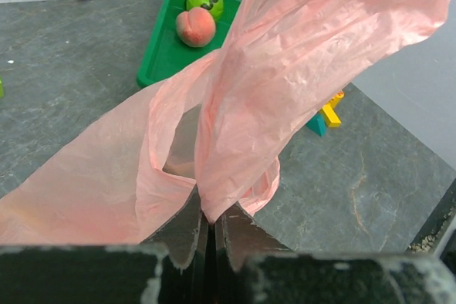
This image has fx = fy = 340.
Prompt: Should the hand be moved left or right to match up with the plastic bag at (333,12)?
Response: right

Prompt: Estimate the camera's range to the plastic bag at (333,12). Round it.
Response: approx. 7 cm

